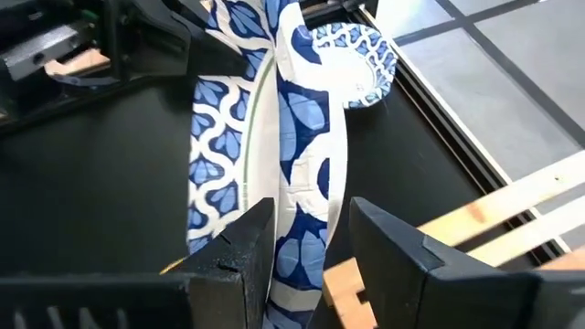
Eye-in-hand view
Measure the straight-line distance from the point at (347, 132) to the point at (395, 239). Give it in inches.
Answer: 15.8 inches
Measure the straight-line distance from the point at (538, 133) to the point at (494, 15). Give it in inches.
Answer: 33.2 inches
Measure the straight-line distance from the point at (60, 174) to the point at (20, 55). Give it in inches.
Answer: 16.9 inches
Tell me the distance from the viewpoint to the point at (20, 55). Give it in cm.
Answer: 13.3 centimeters
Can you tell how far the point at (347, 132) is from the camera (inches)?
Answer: 18.1 inches
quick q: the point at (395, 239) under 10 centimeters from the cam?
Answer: yes
